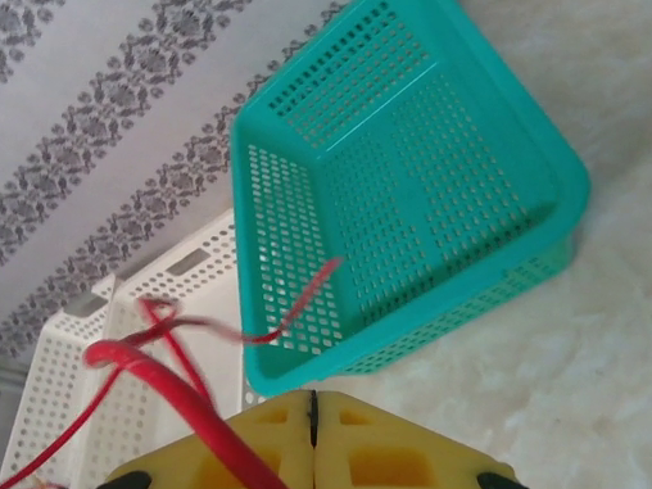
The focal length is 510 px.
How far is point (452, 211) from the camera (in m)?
0.438
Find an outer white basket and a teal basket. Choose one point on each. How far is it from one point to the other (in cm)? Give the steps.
Outer white basket: pixel (135, 422), depth ≈ 58.6 cm
Teal basket: pixel (394, 153), depth ≈ 52.2 cm
Offset in the image plane ≈ 42.2 cm
Depth offset = 58.6 - 52.2 = 6.4 cm
Straight-line distance = √(offset in the image plane² + depth offset²) = √(42.2² + 6.4²) = 42.7 cm
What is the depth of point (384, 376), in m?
0.416
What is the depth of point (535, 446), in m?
0.316
